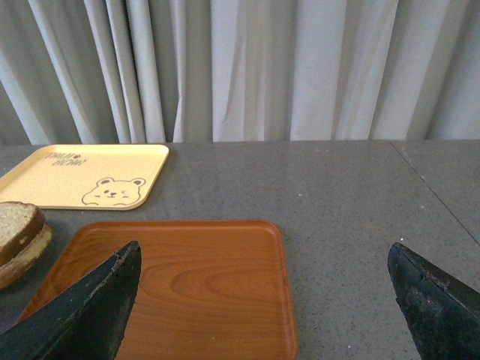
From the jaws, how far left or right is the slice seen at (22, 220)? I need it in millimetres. From here, 279 mm to the left.
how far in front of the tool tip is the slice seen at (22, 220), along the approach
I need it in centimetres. Still 21.8 cm.
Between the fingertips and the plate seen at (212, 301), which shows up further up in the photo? The fingertips are further up in the photo.
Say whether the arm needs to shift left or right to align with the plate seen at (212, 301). Left, I think.
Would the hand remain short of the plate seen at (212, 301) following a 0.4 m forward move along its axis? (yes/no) No.
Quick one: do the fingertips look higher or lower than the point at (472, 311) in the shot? In the shot, the fingertips appear higher than the point at (472, 311).
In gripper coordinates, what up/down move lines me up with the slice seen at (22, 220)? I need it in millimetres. Move 155 mm down.
